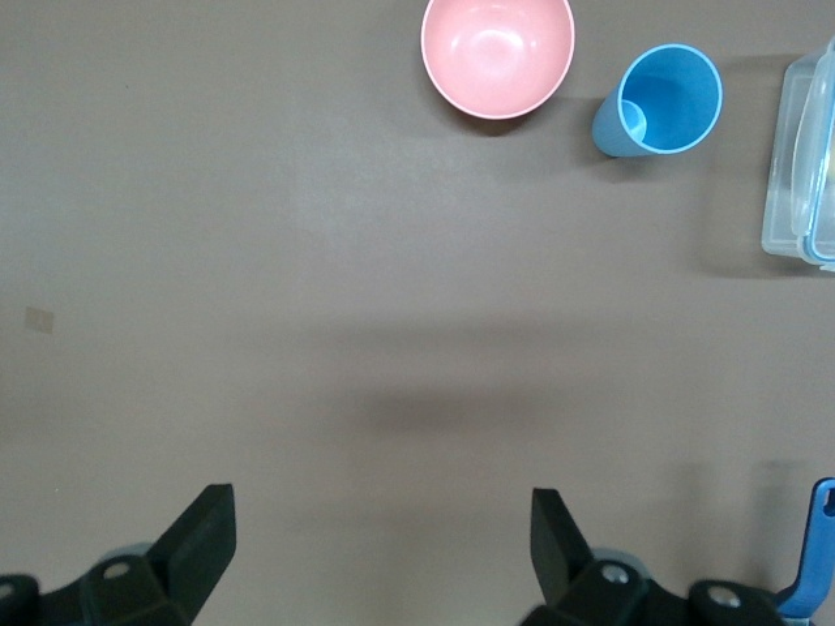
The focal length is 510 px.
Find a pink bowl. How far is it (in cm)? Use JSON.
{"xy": [497, 55], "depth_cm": 47.6}
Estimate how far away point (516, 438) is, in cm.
54.8
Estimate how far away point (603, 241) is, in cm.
51.4
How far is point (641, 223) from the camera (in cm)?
51.1
